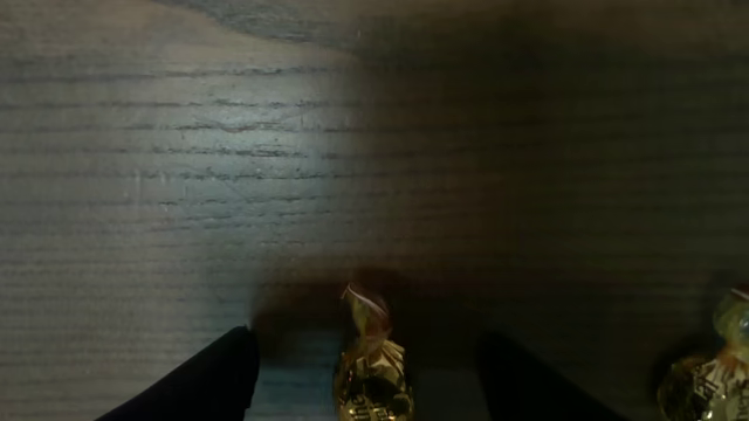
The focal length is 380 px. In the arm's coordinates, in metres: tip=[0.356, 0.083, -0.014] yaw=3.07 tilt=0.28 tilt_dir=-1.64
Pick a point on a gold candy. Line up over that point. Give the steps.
Gold candy: pixel (372, 380)
Where the gripper would land: (373, 331)
Error right in the image ≈ -0.001 m
Error up in the image ≈ -0.003 m
Image right, in the arm's axes = (cos(yaw), sin(yaw)) = (cos(3.07), sin(3.07)) = (-0.997, 0.072)
Image up, in the arm's axes = (-sin(yaw), cos(yaw)) = (-0.072, -0.997)
Move = error right · image right + error up · image up = -0.001 · (-0.997, 0.072) + (-0.003) · (-0.072, -0.997) = (0.001, 0.003) m
Target = tip + move = (0.356, 0.083) + (0.001, 0.003) = (0.357, 0.086) m
Length of the move = √(0.001² + 0.003²) = 0.003 m
Lined up already (within 0.02 m)? 0.003 < 0.02, so yes
